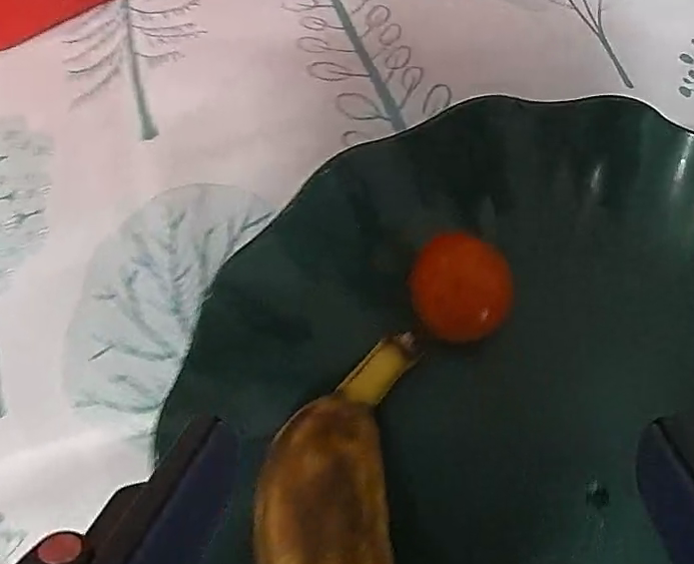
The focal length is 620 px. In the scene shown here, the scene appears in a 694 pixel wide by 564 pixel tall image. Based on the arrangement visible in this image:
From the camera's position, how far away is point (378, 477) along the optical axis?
0.497 ft

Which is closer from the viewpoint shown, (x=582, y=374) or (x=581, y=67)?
(x=582, y=374)

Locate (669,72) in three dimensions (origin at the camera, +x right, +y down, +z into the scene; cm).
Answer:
(12.4, -8.2, 20.6)

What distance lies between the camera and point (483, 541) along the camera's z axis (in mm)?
161

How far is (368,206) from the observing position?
0.579 ft

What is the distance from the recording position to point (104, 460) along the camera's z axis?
0.183 meters

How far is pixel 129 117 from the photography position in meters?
0.218

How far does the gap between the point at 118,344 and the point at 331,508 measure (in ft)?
0.310

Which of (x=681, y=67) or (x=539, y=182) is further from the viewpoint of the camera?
(x=681, y=67)

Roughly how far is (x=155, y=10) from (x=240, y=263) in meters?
0.135

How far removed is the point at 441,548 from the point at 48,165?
192mm

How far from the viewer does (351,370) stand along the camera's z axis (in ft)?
0.576

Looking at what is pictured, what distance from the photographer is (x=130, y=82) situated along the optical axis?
0.222 m

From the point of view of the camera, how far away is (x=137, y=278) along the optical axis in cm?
19.9

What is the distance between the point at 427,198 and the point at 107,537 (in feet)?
0.429

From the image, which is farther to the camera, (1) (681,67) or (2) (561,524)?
(1) (681,67)

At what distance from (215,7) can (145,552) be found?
0.212 metres

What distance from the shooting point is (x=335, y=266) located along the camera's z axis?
0.176 metres

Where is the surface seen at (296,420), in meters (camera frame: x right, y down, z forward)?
(-0.014, 0.036, 0.160)

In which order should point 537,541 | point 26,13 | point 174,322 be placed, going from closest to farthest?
point 537,541 < point 174,322 < point 26,13

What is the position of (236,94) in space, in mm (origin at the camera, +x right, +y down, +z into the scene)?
(-41, -68, 216)

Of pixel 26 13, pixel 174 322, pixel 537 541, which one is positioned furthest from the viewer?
pixel 26 13

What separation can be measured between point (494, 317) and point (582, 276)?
3.5 centimetres
